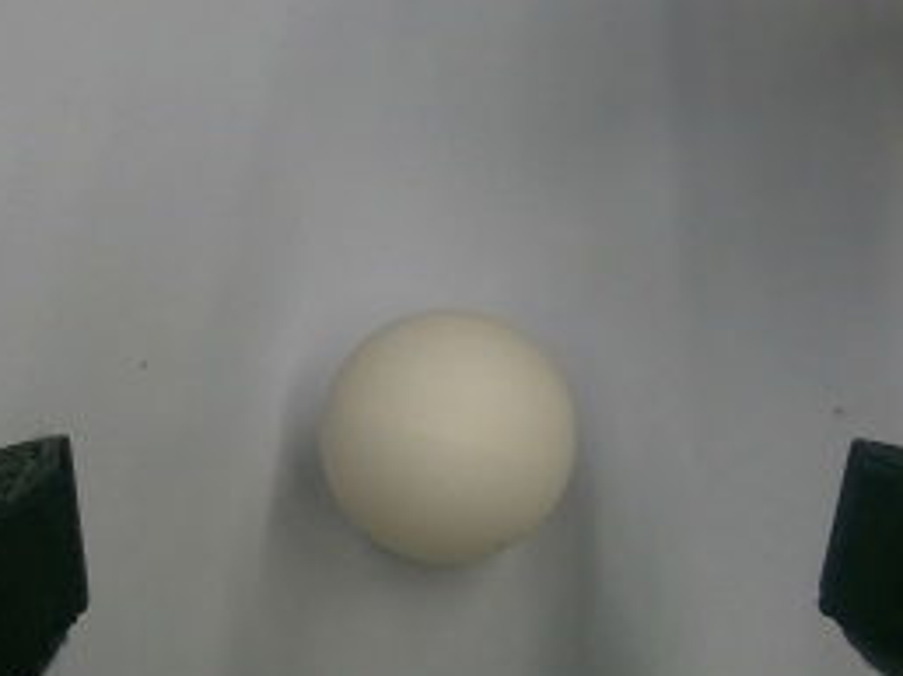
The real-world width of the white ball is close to 1.5 in.
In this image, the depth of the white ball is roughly 4.2 in.
